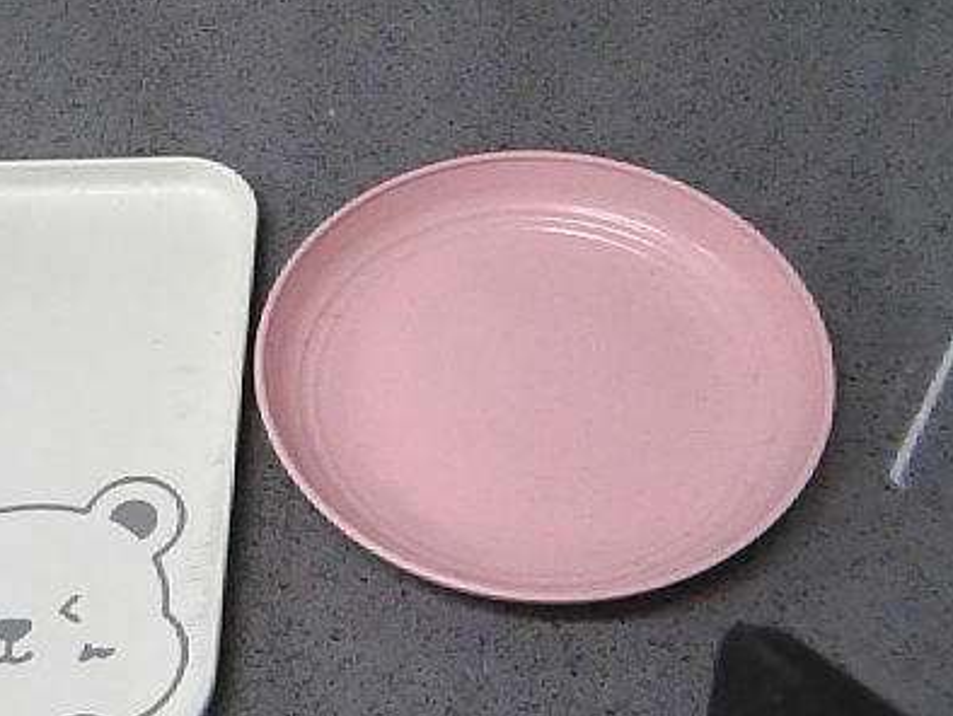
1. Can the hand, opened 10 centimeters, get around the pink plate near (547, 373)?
nope
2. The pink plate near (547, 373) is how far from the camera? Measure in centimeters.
Estimated at 44.4 centimeters.
